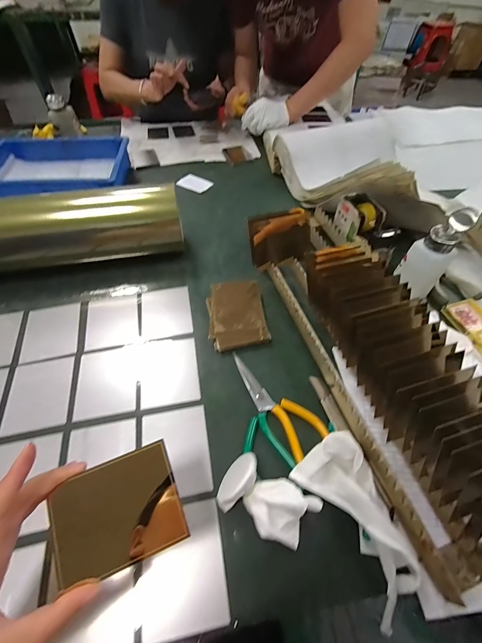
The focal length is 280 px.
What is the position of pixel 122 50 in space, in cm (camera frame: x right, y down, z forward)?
(-35.7, -81.5, 85.5)

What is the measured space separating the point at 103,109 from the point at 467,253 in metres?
2.564

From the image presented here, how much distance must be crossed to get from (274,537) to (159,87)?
1026 mm

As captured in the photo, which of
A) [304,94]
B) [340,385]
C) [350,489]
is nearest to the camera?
[350,489]

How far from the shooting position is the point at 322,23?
30.46 inches

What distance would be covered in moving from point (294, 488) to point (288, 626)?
2.632 feet

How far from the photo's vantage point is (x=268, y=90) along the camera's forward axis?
1071 millimetres

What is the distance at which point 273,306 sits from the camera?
47.3 cm

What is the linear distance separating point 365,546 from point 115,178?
0.747 m

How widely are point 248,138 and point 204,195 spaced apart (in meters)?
0.315

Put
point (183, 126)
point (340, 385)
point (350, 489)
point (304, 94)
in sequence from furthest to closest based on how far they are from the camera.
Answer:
1. point (183, 126)
2. point (304, 94)
3. point (340, 385)
4. point (350, 489)

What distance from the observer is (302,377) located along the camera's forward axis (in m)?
0.409

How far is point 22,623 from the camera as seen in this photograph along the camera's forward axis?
0.189 metres

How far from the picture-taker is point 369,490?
0.301m

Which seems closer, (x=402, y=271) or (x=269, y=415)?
(x=269, y=415)

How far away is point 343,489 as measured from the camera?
309 millimetres

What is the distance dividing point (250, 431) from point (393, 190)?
0.447m

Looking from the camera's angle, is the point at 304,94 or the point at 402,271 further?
the point at 304,94

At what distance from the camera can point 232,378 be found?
401mm

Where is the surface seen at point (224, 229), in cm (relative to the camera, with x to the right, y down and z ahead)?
(-3.4, -19.3, 59.5)

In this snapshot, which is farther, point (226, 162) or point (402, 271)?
point (226, 162)

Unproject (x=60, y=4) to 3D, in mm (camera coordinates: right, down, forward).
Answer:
(-1080, -1894, 1699)

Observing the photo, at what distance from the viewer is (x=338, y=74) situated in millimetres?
731
